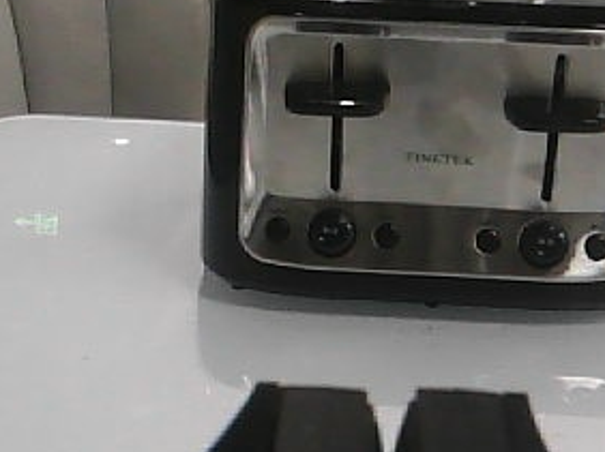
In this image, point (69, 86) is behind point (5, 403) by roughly 110.7 centimetres.
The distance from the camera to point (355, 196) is 57.2 centimetres.
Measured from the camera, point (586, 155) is 54.9 centimetres away.
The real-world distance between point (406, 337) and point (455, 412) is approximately 45.6 centimetres.
